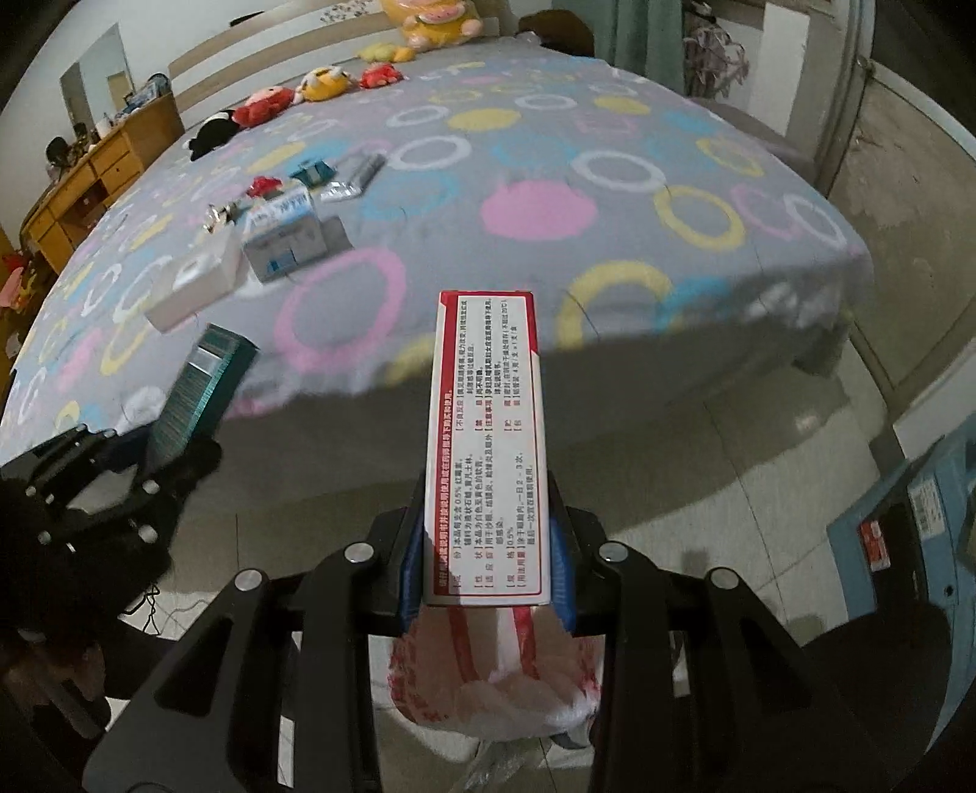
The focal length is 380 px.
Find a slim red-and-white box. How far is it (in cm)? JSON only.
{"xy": [486, 510], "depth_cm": 9.2}
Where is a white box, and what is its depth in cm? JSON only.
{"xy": [282, 238], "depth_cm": 24.1}
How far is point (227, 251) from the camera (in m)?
0.262
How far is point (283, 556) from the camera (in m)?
0.572
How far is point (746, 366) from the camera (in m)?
0.352
